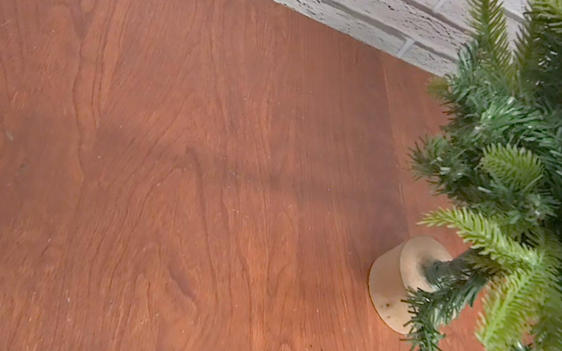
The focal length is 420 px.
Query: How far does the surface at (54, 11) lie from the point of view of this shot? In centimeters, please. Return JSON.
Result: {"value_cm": 38.7}
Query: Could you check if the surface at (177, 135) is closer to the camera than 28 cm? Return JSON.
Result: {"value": false}
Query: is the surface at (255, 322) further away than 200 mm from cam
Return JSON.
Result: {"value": true}
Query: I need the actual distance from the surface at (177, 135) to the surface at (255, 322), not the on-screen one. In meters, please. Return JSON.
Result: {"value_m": 0.170}
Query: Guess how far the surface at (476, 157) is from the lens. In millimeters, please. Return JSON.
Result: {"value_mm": 252}
